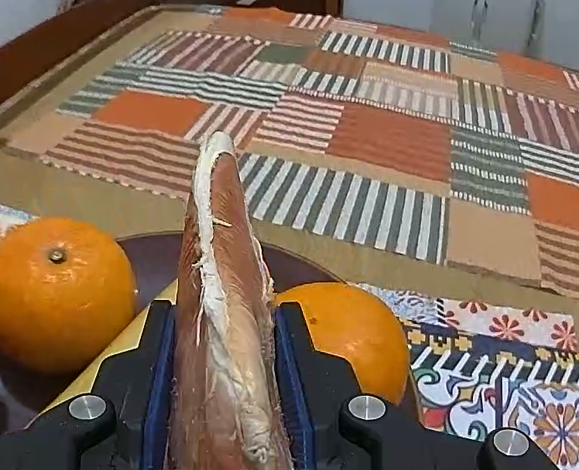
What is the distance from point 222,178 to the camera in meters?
0.119

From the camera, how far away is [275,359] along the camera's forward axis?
96mm

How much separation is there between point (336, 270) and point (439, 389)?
30.9 centimetres

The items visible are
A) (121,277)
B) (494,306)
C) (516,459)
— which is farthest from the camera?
(494,306)

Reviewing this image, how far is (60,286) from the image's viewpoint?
16.0 centimetres

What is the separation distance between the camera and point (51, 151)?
2.146 ft

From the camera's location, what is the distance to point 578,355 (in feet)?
0.713

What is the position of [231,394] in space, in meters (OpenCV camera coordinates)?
(-0.010, 0.028, 0.080)

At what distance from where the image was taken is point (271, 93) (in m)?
0.804

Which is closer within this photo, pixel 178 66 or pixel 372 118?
pixel 372 118

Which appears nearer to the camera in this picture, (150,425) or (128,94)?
(150,425)

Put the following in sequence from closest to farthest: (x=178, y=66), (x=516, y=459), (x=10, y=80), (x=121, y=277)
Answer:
1. (x=516, y=459)
2. (x=121, y=277)
3. (x=10, y=80)
4. (x=178, y=66)

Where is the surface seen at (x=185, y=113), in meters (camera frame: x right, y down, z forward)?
(-0.166, -0.197, 0.745)

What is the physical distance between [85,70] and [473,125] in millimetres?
753

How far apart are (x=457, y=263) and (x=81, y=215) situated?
0.453 meters

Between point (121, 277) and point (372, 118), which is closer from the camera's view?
point (121, 277)

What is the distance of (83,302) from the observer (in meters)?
0.163

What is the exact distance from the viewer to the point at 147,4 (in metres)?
1.160

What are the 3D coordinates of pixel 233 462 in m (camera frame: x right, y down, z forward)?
(-0.009, 0.040, 0.076)

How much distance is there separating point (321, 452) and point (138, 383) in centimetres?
3.6

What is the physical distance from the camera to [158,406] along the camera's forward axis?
0.080 meters

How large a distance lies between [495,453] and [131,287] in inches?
5.93

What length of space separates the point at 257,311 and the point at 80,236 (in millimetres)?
111
